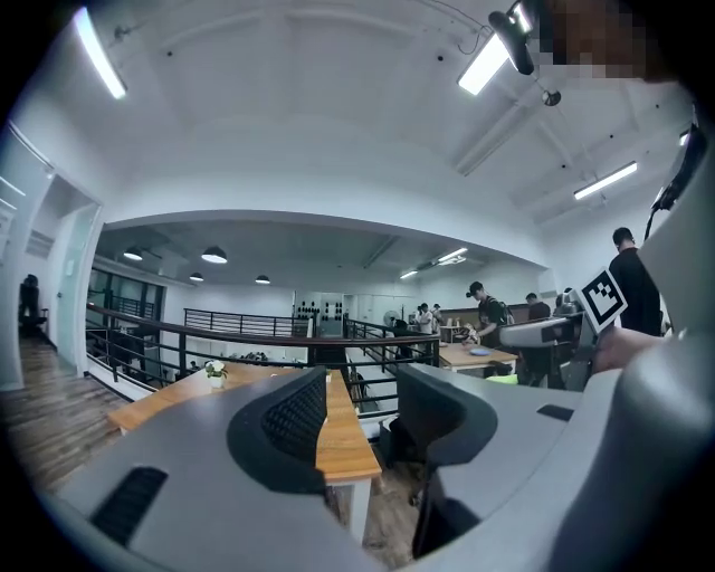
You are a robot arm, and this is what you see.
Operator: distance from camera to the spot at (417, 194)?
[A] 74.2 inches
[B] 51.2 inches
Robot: [A]
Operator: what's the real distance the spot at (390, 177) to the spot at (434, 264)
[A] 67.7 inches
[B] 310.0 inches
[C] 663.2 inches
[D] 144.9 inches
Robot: [D]
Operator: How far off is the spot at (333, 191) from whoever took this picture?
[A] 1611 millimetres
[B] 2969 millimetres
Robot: [A]
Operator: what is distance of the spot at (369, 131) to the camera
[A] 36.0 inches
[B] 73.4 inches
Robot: [B]
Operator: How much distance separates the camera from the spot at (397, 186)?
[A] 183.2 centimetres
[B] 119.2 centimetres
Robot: [A]
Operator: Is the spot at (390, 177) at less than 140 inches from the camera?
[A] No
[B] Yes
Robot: [B]
